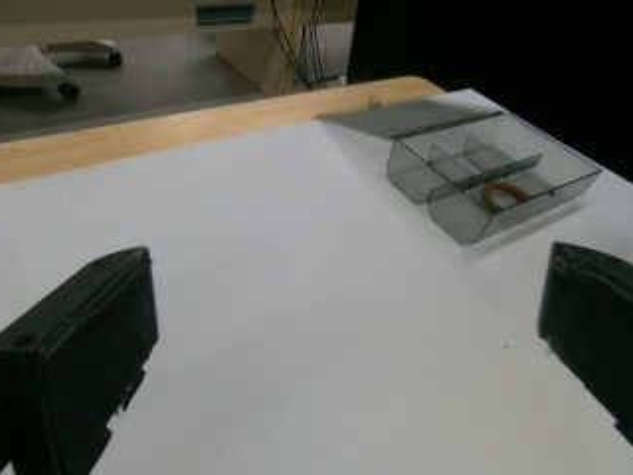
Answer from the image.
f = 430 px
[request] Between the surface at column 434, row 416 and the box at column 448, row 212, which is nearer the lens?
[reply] The surface at column 434, row 416 is nearer the lens.
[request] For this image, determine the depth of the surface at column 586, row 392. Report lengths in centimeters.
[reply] 29.0 cm.
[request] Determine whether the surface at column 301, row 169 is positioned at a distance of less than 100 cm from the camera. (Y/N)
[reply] Y.
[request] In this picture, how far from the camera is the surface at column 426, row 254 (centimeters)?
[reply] Roughly 36.4 cm from the viewpoint.
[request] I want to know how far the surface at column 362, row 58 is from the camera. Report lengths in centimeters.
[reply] I'd say 145.4 cm.
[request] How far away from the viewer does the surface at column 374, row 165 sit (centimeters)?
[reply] 45.1 cm or so.
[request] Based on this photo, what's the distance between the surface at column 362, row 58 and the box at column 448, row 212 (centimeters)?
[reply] It comes to 122.4 cm.
